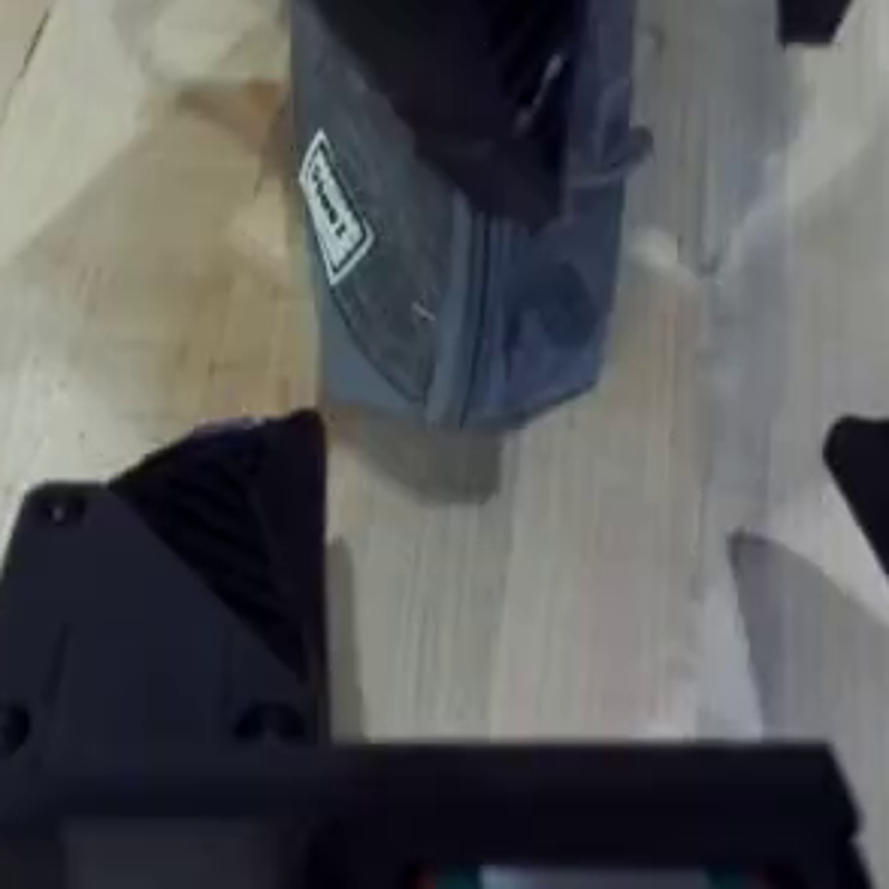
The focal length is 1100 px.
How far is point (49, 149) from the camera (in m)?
0.361
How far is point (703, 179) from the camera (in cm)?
33.1
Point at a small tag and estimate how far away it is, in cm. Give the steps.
Location: (343, 228)
Endpoints: (314, 133), (353, 267)
Size in pixels = sqrt((353 - 314)^2 + (267 - 133)^2) = 140 px
Real size: about 3.8 cm
Distance from the camera = focal length * real size / size in pixels = 1100 * 3.8 / 140 = 29.9 cm
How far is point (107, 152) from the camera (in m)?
0.358
